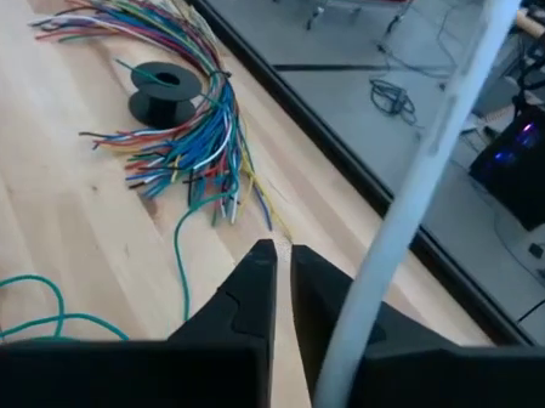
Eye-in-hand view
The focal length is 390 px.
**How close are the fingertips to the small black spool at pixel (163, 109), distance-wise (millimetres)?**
295 mm

